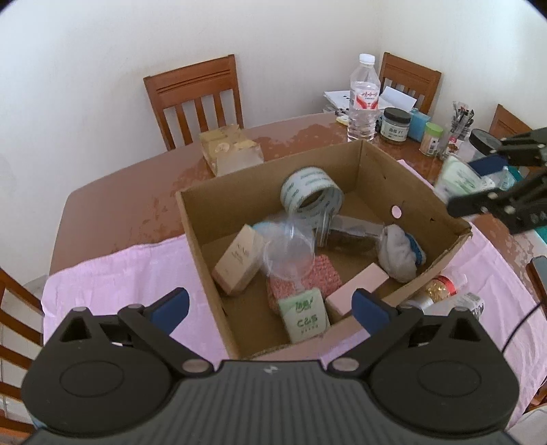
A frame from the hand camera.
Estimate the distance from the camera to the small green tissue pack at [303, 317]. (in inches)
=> 9.7 in.
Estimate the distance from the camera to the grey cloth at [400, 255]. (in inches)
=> 11.6 in.
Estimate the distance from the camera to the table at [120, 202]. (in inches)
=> 17.9 in.
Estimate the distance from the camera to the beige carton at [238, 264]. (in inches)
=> 11.7 in.
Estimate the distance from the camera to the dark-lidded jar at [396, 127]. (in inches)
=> 20.7 in.
